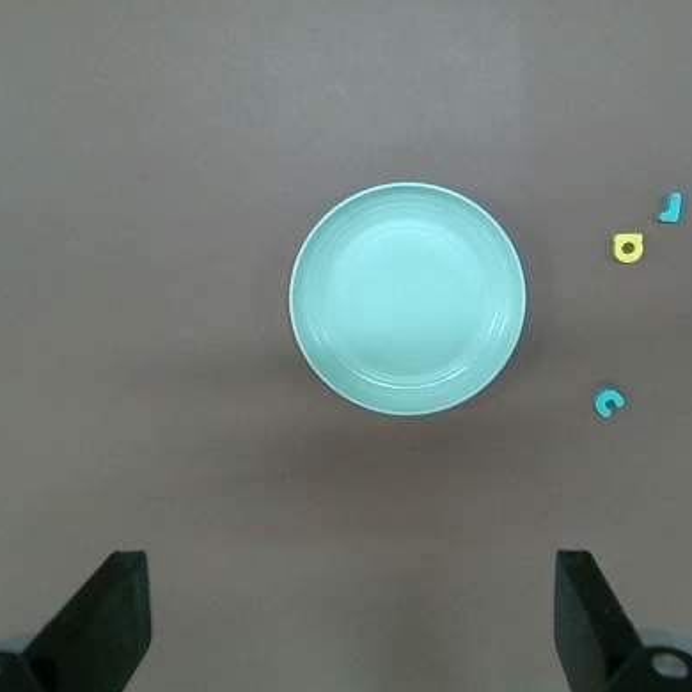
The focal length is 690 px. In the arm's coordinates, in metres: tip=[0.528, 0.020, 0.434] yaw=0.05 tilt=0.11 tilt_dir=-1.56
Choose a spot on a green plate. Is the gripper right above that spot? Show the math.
Green plate: pixel (405, 284)
Going straight down, the gripper lands at: (387, 279)
Offset right in the image ≈ 0.016 m
Offset up in the image ≈ -0.005 m
Image right, in the arm's axes = (cos(yaw), sin(yaw)) = (cos(0.05), sin(0.05)) = (0.999, 0.050)
Image up, in the arm's axes = (-sin(yaw), cos(yaw)) = (-0.050, 0.999)
Move = offset right * image right + offset up * image up = 0.016 * (0.999, 0.050) + (-0.005) * (-0.050, 0.999) = (0.016, -0.004) m
Target = tip + move = (0.528, 0.020) + (0.016, -0.004) = (0.544, 0.016) m
Distance to move = sqrt(0.016^2 + (-0.004)^2) = 0.016 m
Lined up (within 0.02 m)? 0.016 < 0.02, so yes
